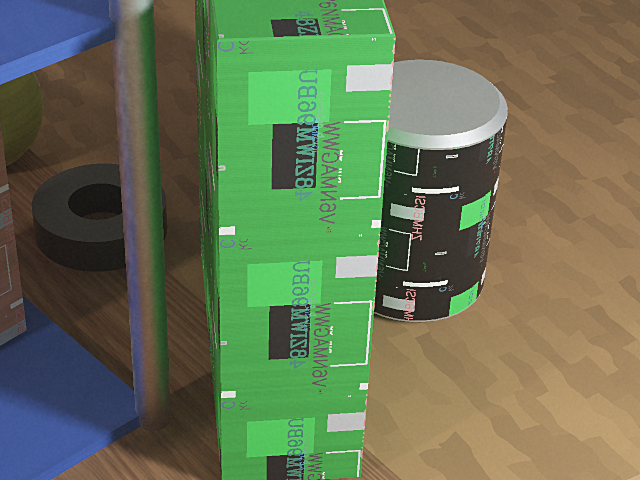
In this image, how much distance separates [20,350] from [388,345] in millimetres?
174

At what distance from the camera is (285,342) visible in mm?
539

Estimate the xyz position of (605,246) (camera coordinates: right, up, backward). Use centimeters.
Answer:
(15.2, -0.3, -72.9)

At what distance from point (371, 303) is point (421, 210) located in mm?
106

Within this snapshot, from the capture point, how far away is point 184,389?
2.073 feet

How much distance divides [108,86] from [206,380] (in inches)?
10.52

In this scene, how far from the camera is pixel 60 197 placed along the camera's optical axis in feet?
2.341

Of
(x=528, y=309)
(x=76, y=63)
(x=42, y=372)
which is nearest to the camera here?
(x=42, y=372)

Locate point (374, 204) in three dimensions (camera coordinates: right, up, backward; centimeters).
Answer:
(2.0, 1.3, -50.2)

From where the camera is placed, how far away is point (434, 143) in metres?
0.607

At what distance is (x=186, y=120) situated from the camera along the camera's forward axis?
2.661 feet

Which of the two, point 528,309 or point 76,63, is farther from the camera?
point 76,63

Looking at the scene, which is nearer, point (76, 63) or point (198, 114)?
point (198, 114)

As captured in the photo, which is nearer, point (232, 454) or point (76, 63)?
point (232, 454)

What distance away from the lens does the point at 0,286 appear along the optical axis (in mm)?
622

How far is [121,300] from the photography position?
68.0 centimetres

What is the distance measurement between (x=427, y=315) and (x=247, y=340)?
15.4 centimetres

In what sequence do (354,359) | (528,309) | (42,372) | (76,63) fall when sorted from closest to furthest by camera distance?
(354,359)
(42,372)
(528,309)
(76,63)

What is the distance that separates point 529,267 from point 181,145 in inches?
8.46

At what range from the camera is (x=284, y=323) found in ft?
1.748

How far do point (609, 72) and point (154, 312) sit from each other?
0.418 metres

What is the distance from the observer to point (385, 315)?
67.0cm

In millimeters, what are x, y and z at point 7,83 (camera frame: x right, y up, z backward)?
(-164, 82, -721)
